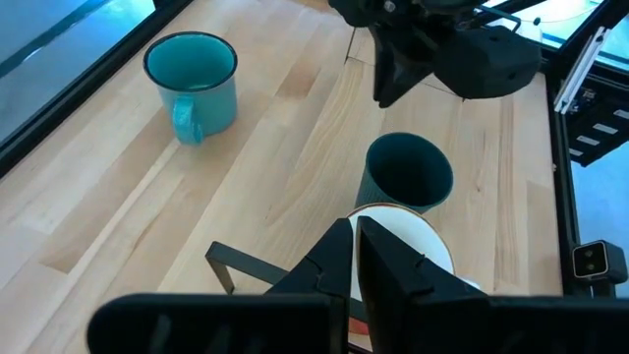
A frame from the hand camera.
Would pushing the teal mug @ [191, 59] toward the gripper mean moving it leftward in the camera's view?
no
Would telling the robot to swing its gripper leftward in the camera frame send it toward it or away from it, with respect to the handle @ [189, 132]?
toward it
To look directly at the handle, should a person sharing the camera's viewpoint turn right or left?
left
